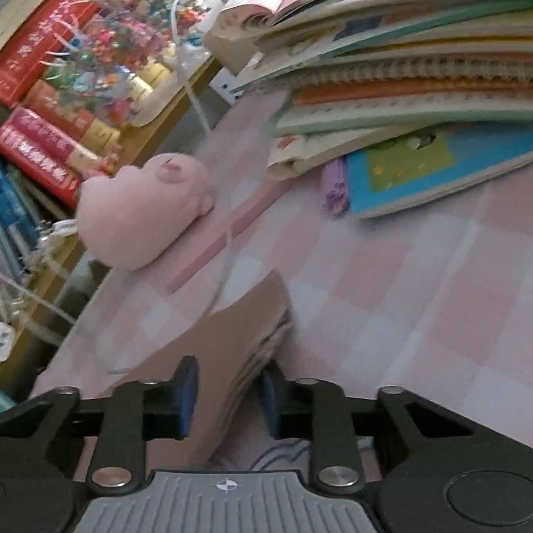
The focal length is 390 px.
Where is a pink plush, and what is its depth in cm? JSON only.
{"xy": [132, 214], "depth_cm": 26.9}
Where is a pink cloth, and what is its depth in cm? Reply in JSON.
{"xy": [502, 300], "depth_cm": 10.6}
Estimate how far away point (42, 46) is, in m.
0.352
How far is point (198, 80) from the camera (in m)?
0.384
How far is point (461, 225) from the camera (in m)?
0.133
